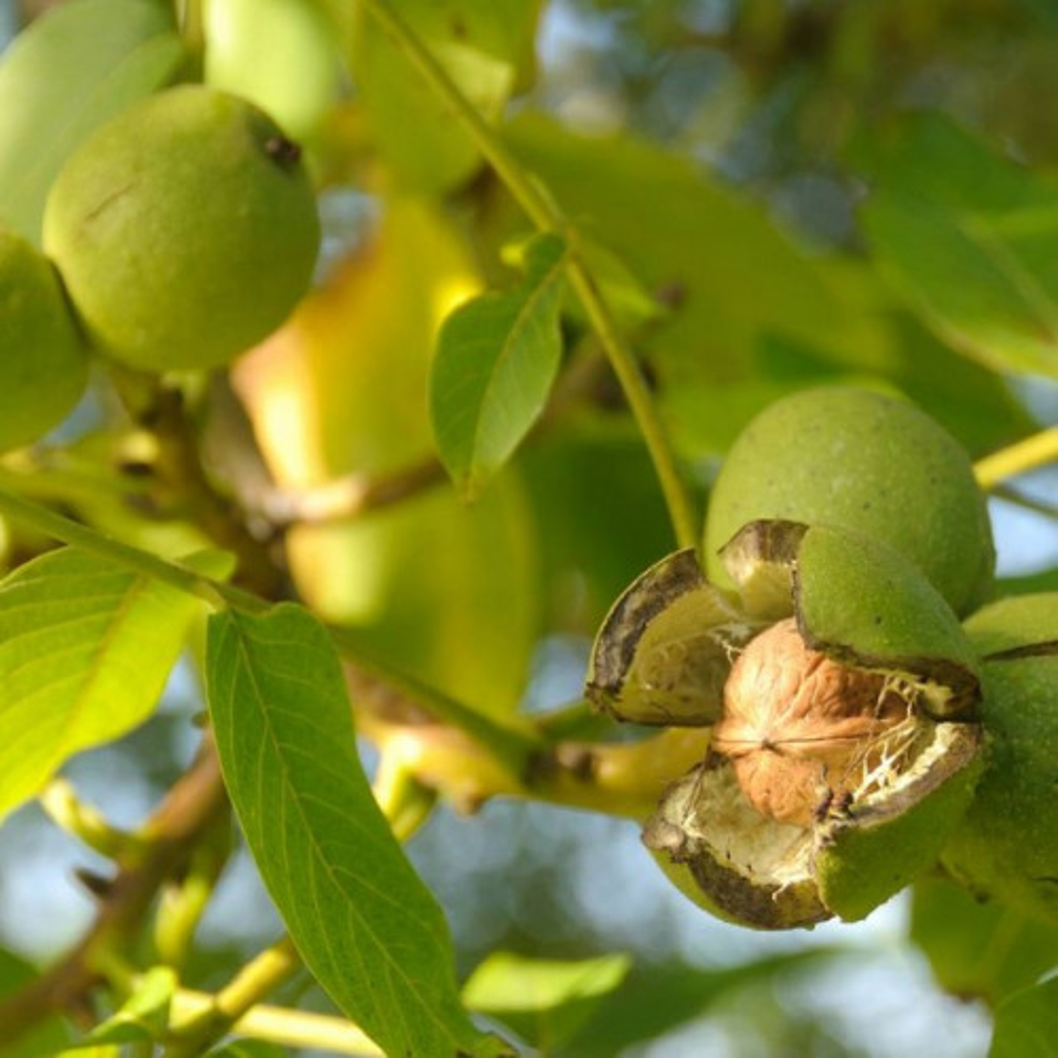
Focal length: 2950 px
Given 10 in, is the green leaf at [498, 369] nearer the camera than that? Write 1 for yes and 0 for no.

0

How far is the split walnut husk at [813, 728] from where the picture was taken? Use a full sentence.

Judging by eye, the split walnut husk at [813, 728] is 16.2 in from the camera.

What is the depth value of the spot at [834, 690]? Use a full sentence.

The spot at [834, 690] is at a depth of 16.3 in.

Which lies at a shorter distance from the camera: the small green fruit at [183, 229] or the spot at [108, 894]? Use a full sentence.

Comparing how far the small green fruit at [183, 229] and the spot at [108, 894] are from the camera, the nearer is the small green fruit at [183, 229].

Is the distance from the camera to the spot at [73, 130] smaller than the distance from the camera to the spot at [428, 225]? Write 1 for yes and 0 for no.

1

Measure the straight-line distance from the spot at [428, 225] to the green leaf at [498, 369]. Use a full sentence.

Between the spot at [428, 225] and the green leaf at [498, 369], the distance is 8.3 in.

